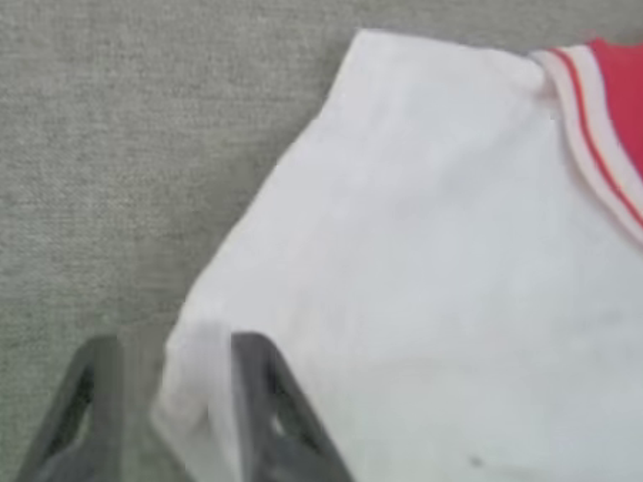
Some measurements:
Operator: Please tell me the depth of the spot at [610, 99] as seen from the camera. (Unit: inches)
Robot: Its depth is about 7.8 inches.
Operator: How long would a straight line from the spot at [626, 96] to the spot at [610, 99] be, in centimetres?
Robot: Close to 0.5 centimetres.
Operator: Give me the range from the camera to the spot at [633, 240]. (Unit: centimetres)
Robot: Estimated at 18.2 centimetres.
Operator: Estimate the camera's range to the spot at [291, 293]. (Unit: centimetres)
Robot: Close to 14.8 centimetres.
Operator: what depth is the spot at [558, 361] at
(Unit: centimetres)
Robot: It's roughly 16.0 centimetres from the lens.
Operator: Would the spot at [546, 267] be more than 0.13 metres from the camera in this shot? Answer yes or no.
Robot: yes
